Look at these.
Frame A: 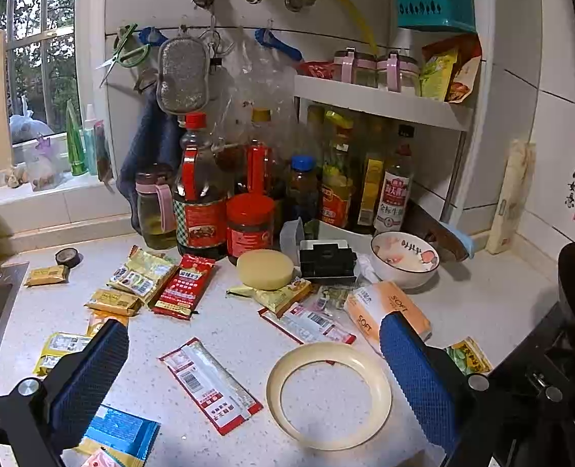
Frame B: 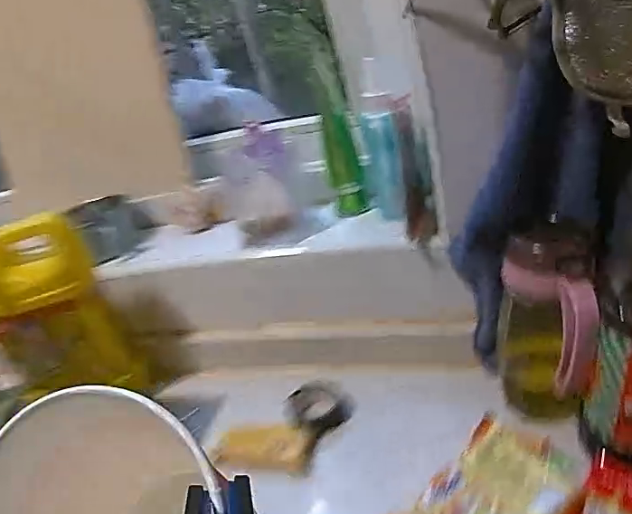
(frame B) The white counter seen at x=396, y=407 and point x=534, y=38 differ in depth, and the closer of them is point x=534, y=38.
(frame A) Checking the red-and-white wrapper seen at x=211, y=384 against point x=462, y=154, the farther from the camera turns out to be point x=462, y=154.
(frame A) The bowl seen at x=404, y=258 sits 56.1 cm from the camera.
